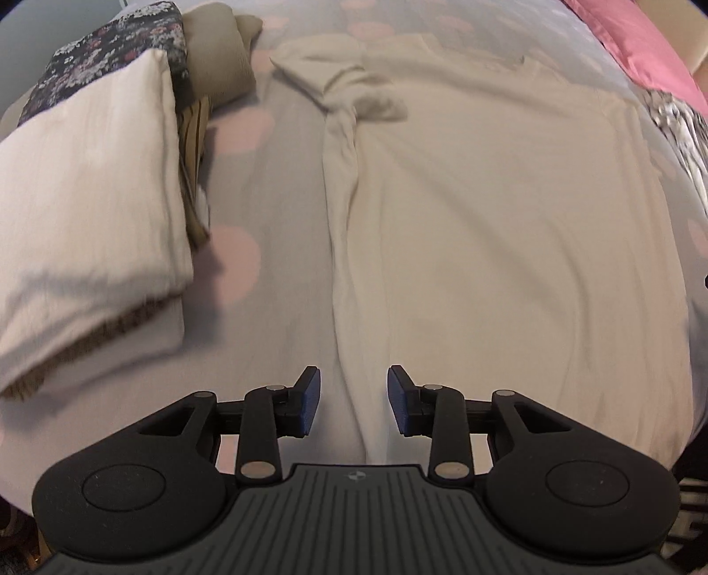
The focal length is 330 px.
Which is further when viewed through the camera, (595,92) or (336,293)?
(595,92)

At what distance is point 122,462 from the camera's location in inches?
2.05

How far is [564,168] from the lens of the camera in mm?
288

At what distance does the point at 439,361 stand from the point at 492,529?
0.18m

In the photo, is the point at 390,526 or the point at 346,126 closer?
the point at 390,526

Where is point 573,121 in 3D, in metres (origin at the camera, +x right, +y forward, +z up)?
(0.282, 0.326, 0.233)

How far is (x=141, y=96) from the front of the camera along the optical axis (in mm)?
172

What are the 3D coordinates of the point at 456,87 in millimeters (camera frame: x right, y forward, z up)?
(112, 315, 242)

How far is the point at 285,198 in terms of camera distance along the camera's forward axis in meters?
0.25

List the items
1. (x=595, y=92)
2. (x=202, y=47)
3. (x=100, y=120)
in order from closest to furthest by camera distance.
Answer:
(x=100, y=120) < (x=202, y=47) < (x=595, y=92)

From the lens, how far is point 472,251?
0.24 m

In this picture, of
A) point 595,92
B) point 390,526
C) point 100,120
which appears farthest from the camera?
point 595,92

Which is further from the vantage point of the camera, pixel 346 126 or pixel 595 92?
pixel 595 92

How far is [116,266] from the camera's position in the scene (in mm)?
133

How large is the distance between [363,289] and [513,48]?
0.50 metres

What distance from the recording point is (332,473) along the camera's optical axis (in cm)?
6.1

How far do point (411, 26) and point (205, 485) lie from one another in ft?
1.86

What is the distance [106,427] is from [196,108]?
0.28m

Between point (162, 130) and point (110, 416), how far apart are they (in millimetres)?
217

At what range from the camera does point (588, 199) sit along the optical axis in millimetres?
279

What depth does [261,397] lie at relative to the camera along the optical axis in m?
0.10

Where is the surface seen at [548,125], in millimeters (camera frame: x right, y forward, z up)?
(228, 312, 208)

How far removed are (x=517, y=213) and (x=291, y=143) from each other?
8.22 inches
